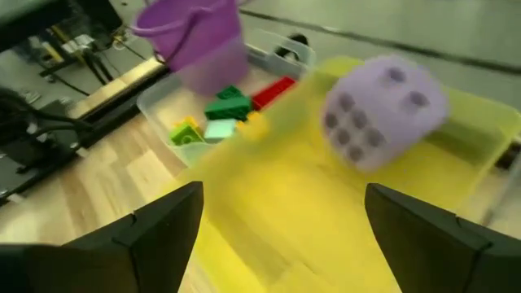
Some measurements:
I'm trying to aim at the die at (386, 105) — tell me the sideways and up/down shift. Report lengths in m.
0.086m right and 0.014m up, then it's aligned.
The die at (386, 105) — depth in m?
I'd say 0.204m.
